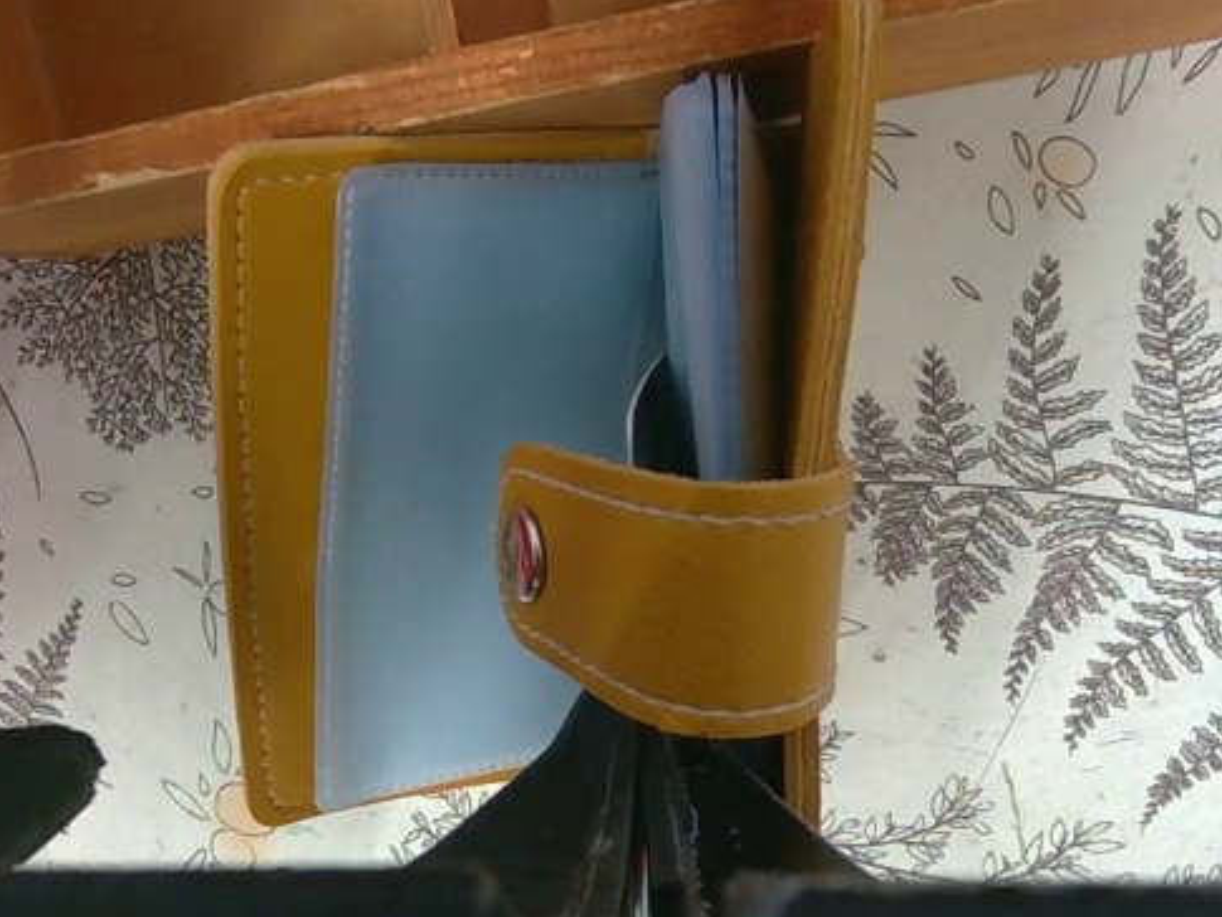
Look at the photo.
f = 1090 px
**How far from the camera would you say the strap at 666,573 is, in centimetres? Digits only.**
9.4

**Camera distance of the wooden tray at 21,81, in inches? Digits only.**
6.6

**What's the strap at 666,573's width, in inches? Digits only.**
0.9

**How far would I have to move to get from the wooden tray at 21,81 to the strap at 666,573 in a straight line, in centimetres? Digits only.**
14.5

